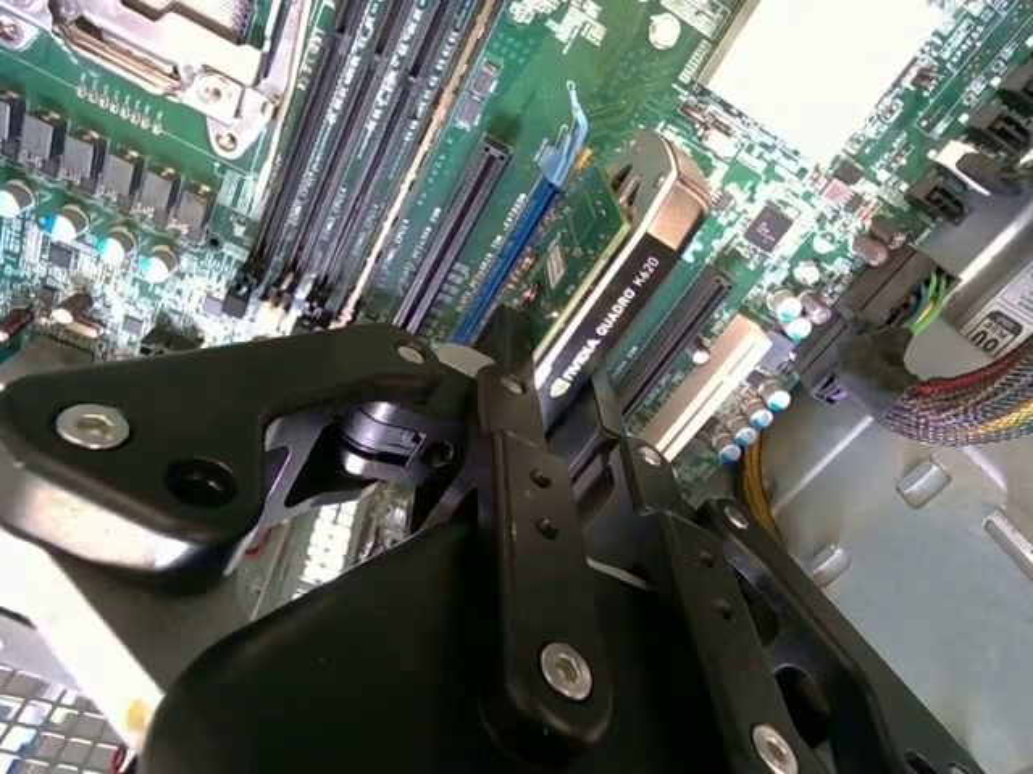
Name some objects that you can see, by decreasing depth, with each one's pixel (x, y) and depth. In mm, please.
cylindrical capacitor: [727, 449]; 236 mm
cylindrical capacitor: [743, 432]; 232 mm
cylindrical capacitor: [757, 411]; 228 mm
cylindrical capacitor: [775, 395]; 224 mm
cylindrical capacitor: [701, 355]; 213 mm
cylindrical capacitor: [798, 329]; 211 mm
cylindrical capacitor: [806, 273]; 206 mm
cylindrical capacitor: [783, 303]; 206 mm
cylindrical capacitor: [817, 310]; 205 mm
black RAM slot: [698, 307]; 203 mm
cylindrical capacitor: [75, 305]; 197 mm
cylindrical capacitor: [882, 228]; 196 mm
cylindrical capacitor: [874, 252]; 196 mm
cylindrical capacitor: [162, 262]; 190 mm
cylindrical capacitor: [120, 244]; 185 mm
cylindrical capacitor: [70, 223]; 182 mm
black RAM slot: [491, 158]; 180 mm
green motherboard: [475, 112]; 177 mm

